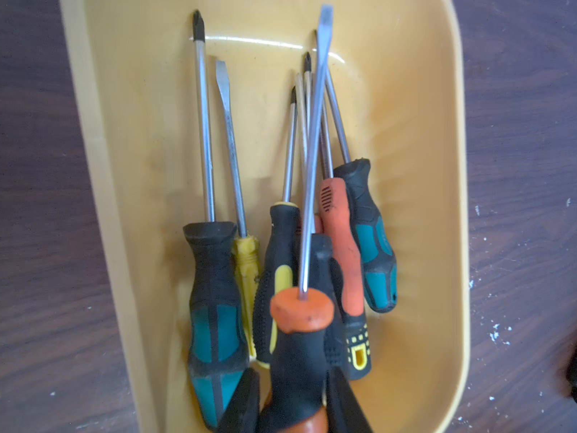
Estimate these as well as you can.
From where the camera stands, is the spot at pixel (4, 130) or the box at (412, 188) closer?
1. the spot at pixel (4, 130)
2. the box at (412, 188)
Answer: 1
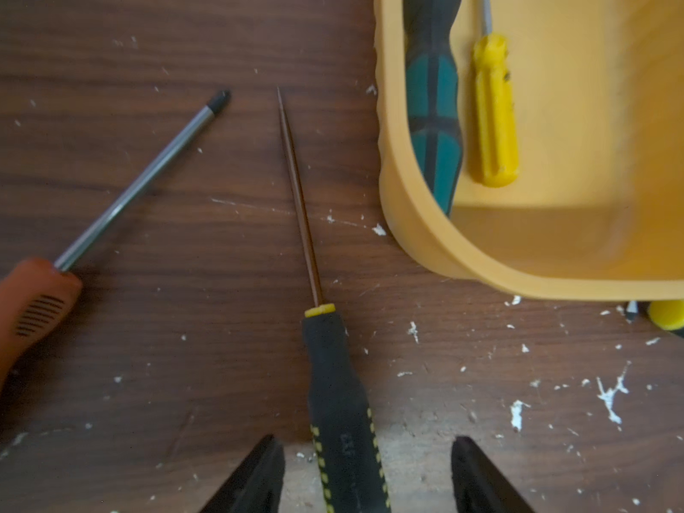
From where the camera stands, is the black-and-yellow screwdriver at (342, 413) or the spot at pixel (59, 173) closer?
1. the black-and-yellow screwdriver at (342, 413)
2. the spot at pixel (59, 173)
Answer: 1
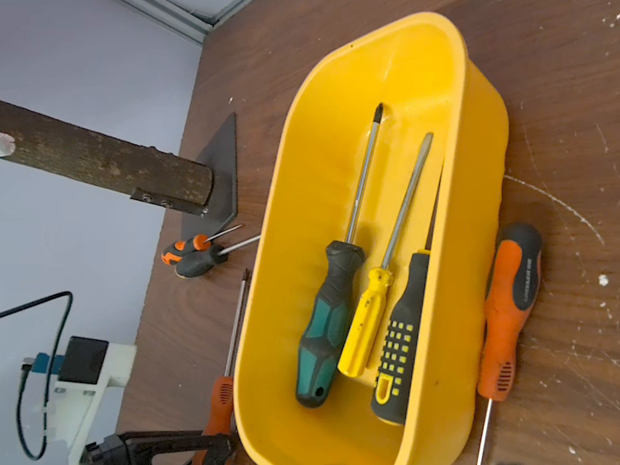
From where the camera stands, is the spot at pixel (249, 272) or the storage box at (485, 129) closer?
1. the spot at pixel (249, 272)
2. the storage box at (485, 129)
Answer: 2
